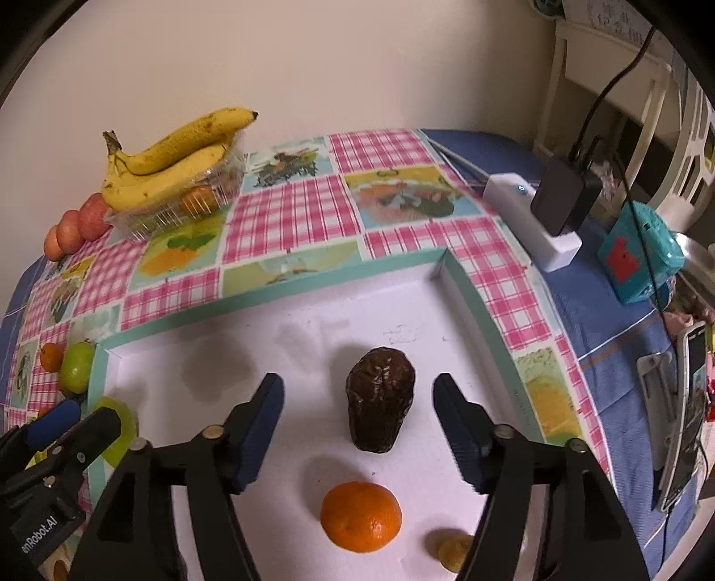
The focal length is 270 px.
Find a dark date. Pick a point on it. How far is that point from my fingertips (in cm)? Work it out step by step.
Where the fingertips would meet: pixel (358, 382), depth ≈ 12.9 cm
Dark date: pixel (380, 400), depth ≈ 12.5 cm
Forward = object depth − fingertip depth = 12.5 − 12.9 = -0.4 cm
Right of the fingertips ≈ 1.0 cm
Down from the fingertips ≈ 0.8 cm
Straight-line distance = √(forward² + right² + down²) = √((-0.4)² + 1.0² + 0.8²) = 1.3 cm
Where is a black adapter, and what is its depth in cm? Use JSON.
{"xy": [565, 197], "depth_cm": 15.7}
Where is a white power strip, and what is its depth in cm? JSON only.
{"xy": [532, 223], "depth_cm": 20.0}
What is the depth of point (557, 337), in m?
0.166
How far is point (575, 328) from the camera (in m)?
0.168
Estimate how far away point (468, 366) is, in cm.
15.9
